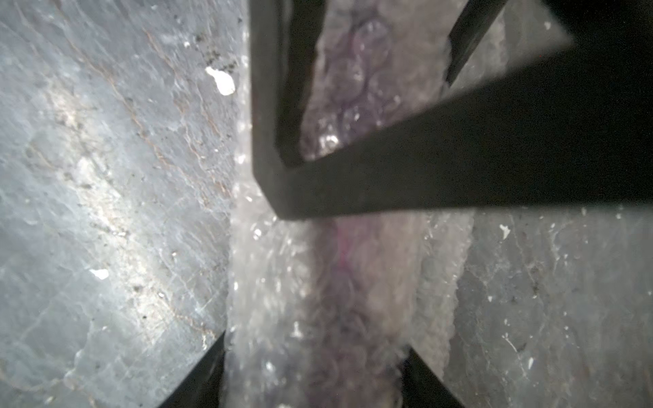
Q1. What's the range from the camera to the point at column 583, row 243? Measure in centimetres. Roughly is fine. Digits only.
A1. 19

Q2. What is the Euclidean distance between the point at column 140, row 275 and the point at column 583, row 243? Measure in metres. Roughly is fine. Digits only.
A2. 0.31

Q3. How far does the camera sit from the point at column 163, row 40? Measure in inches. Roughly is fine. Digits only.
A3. 4

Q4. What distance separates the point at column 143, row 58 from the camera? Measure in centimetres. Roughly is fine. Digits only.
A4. 9

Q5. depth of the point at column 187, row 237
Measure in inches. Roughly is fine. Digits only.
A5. 4

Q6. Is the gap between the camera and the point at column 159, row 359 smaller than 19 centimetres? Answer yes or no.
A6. Yes

